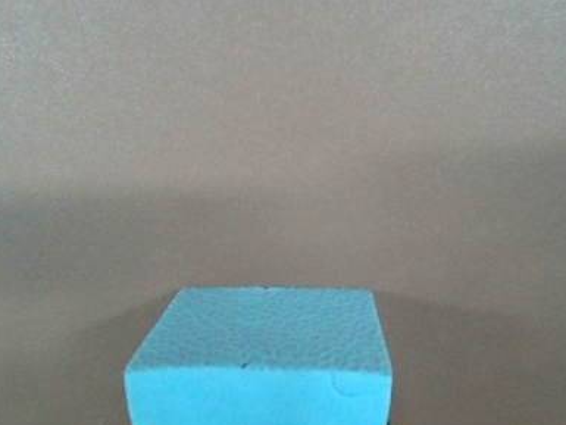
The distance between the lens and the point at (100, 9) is 16.3 cm.
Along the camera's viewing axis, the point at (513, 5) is 15.4 cm out.
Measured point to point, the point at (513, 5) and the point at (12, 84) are 14.3 cm apart.
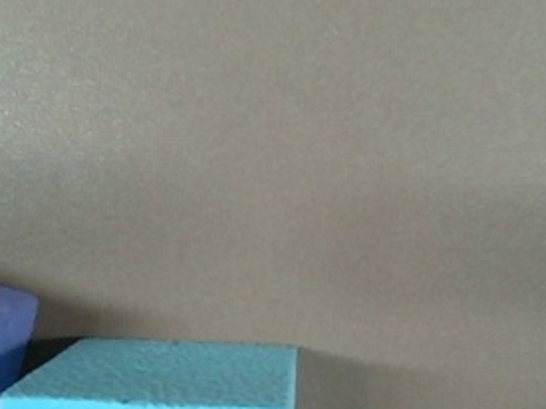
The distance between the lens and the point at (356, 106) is 20.2 cm.
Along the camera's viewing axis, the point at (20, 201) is 20.8 cm out.
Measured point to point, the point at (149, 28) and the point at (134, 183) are 4.0 cm apart.
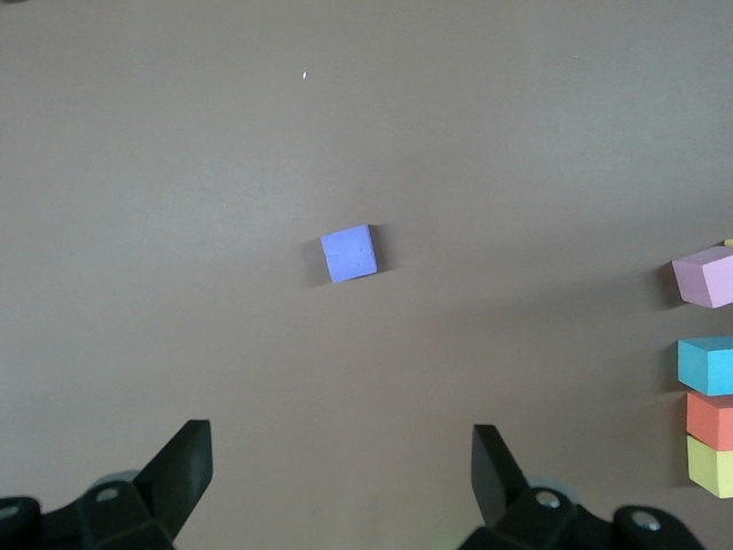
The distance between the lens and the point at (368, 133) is 59.7 cm.
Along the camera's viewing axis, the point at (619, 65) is 57.7 cm out.
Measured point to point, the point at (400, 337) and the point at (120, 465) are 47.3 cm apart.
